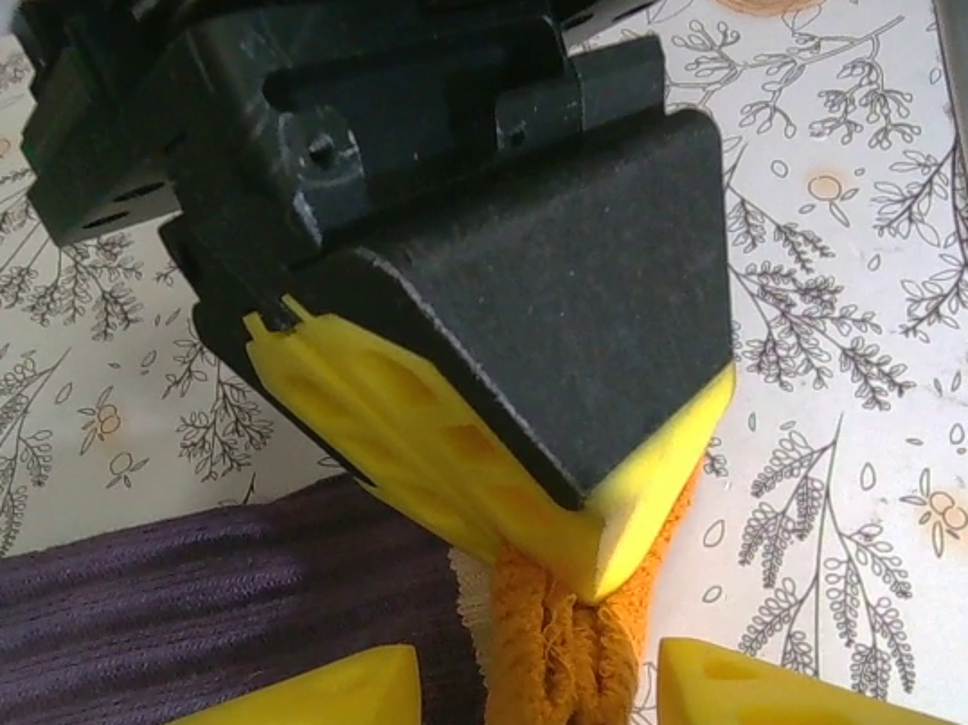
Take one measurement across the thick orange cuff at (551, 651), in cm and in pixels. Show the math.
Physical span: about 2.1 cm
Edge pixels: (490, 634), (637, 675)
Apparent span = sqrt((637 - 490)^2 + (675 - 634)^2) = 153 px
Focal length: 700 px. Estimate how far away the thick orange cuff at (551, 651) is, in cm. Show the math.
Depth = focal length * physical span / apparent span = 700 * 2.1 / 153 = 9.6 cm
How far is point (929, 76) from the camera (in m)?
0.210
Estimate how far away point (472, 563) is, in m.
0.137
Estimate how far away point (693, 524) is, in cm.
15.4
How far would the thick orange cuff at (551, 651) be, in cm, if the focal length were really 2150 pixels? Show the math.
Depth = focal length * physical span / apparent span = 2150 * 2.1 / 153 = 29.5 cm
